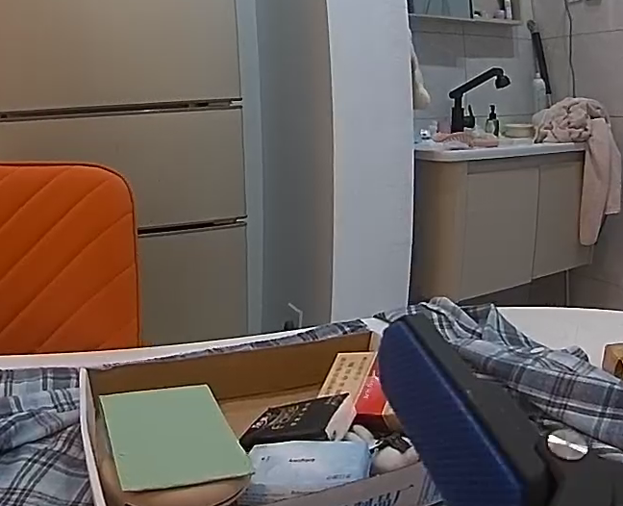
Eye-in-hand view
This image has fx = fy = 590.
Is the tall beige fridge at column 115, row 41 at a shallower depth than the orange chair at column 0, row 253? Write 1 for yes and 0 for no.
0
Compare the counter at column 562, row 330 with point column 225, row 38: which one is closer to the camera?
The counter at column 562, row 330
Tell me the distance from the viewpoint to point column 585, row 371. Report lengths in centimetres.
45.2 centimetres
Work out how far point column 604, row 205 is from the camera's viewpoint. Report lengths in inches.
71.3 inches
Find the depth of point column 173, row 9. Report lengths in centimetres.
107.8 centimetres
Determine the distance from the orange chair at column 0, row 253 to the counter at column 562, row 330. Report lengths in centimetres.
61.0 centimetres
